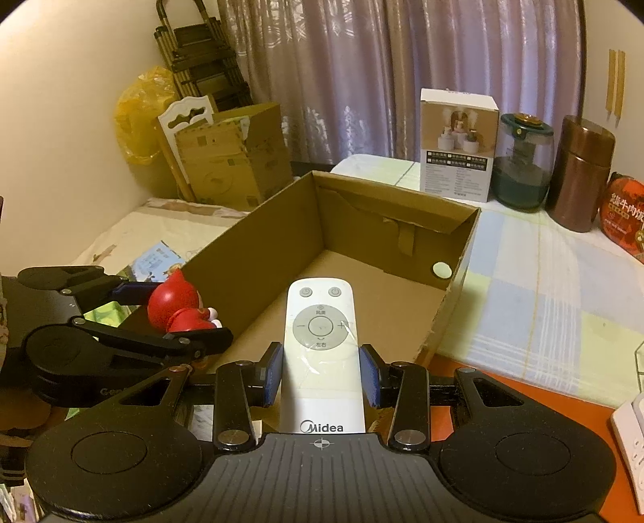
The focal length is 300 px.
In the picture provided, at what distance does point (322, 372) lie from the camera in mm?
132

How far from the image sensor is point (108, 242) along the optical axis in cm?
117.5

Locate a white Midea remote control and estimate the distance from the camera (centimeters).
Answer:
[322,346], 14.1 centimeters

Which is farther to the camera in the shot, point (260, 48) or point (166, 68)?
point (260, 48)

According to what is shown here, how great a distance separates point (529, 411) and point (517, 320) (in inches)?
12.13

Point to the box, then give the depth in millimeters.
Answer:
(262, 250), 336 millimeters

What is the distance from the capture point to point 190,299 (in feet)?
0.671

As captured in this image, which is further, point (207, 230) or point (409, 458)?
point (207, 230)

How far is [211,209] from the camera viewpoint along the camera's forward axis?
1.160 metres

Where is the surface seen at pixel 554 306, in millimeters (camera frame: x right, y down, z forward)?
(303, 37, 305)

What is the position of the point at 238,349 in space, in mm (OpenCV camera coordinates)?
(-96, 83, 337)

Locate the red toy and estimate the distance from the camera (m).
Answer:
(177,306), 0.197 m

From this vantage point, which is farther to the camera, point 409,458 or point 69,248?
point 69,248

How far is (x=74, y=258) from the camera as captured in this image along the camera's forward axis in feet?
3.722

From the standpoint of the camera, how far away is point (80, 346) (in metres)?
0.105

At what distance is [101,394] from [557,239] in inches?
22.75

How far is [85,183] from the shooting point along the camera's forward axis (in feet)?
3.502

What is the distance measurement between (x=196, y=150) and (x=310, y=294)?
3.815ft

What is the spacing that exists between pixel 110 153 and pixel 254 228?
54.44 inches

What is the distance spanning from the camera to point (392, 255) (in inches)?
14.40
